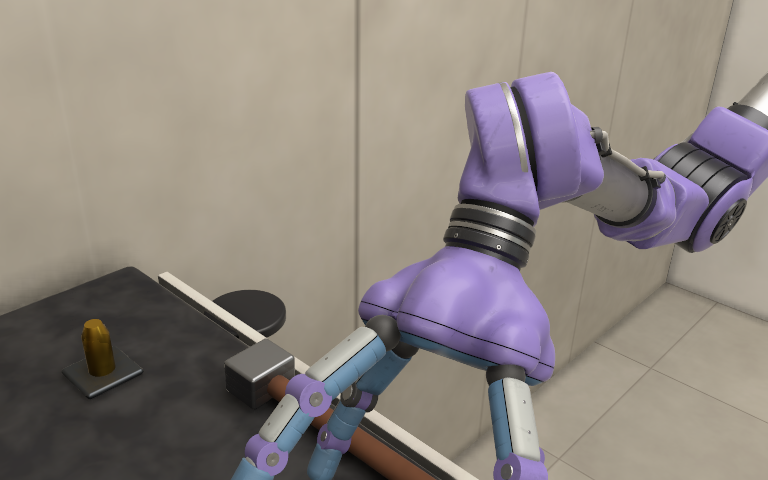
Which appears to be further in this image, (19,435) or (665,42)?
(665,42)

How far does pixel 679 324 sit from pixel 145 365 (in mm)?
2187

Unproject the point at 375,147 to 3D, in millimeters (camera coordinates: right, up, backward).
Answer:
(-15, 162, -1257)

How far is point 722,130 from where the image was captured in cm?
80.0

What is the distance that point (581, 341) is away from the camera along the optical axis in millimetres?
2317

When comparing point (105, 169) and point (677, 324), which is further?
point (677, 324)

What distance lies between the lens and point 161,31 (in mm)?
889

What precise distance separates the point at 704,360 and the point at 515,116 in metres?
2.15

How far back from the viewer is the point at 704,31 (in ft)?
7.17

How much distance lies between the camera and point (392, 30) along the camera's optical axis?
1.19 metres

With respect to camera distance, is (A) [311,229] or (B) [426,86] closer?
(A) [311,229]

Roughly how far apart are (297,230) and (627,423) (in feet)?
4.36

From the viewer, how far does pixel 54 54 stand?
805 mm

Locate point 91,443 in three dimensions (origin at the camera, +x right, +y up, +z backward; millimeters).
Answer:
(-263, -183, -645)

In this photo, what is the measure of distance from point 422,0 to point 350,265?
0.48 metres

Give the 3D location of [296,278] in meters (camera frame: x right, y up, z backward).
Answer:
(-0.149, -0.066, -1.223)

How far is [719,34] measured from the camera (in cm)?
228.7

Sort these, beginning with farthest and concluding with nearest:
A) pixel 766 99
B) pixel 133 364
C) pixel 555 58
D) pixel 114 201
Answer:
pixel 555 58
pixel 114 201
pixel 766 99
pixel 133 364

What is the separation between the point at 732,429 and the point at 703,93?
3.514 feet

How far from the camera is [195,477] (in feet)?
2.01

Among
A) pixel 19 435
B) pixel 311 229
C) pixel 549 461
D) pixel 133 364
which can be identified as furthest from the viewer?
pixel 549 461

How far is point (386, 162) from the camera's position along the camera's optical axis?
4.243ft

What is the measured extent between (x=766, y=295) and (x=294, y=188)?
2.03m
